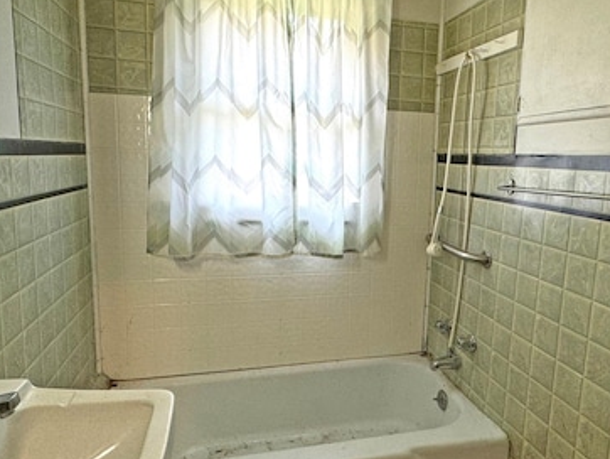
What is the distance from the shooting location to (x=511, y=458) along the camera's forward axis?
61.8 inches

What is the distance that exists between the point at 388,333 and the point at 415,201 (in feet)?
2.25

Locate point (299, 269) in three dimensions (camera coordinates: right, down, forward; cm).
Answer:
(-1, 19, 214)

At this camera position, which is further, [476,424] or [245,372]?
[245,372]

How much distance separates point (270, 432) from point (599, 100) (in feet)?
6.19

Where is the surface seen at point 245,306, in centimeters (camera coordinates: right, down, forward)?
(-26, 36, 212)

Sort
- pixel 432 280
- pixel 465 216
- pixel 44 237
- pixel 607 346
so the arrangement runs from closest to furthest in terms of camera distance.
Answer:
pixel 607 346 < pixel 44 237 < pixel 465 216 < pixel 432 280

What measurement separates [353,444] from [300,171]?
1.10 meters

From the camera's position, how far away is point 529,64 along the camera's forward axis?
1466 millimetres

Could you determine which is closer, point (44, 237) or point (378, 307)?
point (44, 237)

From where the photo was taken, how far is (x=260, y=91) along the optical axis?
1866mm

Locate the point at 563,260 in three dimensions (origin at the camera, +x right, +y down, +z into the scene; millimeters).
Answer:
(802, 96, 1292)

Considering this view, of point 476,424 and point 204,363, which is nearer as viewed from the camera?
point 476,424

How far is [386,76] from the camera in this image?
1.96m

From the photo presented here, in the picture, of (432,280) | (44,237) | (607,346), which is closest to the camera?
(607,346)

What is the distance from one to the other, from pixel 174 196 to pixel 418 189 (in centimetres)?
113

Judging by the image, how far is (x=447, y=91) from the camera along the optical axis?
2041mm

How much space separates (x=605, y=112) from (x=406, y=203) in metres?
1.10

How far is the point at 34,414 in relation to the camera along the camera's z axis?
1.12 metres

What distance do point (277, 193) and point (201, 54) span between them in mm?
623

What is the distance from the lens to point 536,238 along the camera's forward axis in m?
1.42

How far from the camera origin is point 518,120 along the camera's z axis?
152 centimetres

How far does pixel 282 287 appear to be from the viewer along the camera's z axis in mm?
2142
